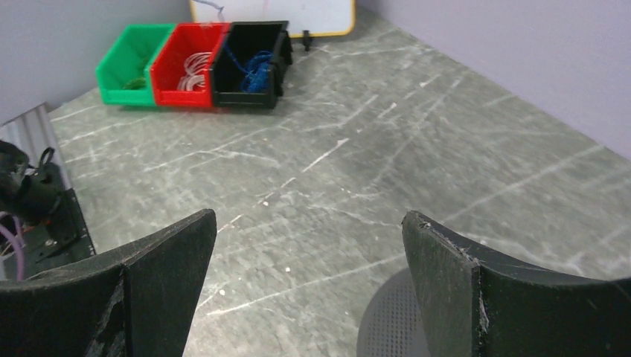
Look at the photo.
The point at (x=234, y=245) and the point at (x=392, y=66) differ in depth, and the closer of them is the point at (x=234, y=245).
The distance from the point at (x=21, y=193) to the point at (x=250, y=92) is 38.5 cm.
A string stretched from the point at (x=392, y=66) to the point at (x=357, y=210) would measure 31.7 cm.
